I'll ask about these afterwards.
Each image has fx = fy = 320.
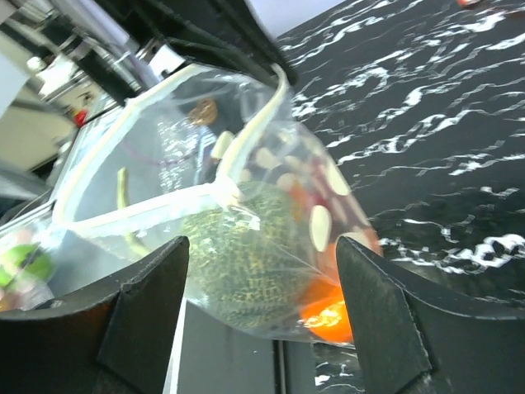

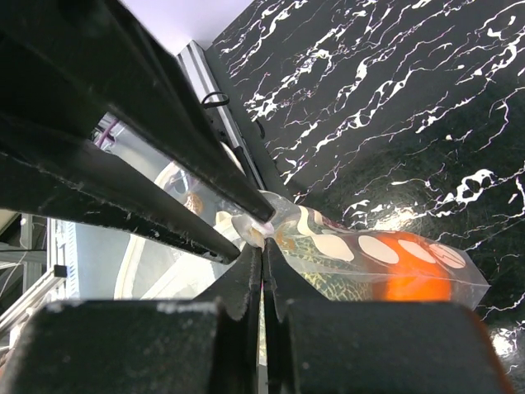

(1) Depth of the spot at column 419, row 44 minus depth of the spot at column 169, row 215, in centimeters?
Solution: ~31 centimetres
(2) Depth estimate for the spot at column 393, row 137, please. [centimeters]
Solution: ~39 centimetres
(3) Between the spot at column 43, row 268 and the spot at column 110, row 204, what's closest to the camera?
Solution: the spot at column 110, row 204
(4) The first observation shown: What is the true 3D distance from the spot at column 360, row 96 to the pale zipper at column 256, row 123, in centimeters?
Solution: ~34 centimetres
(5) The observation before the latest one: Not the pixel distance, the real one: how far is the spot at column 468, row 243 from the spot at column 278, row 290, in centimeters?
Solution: ~19 centimetres
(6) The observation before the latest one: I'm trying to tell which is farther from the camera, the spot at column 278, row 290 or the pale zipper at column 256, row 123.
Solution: the spot at column 278, row 290
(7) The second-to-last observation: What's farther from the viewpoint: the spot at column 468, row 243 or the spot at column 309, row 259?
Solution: the spot at column 468, row 243
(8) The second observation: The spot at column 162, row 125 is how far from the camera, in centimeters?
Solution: ~9 centimetres
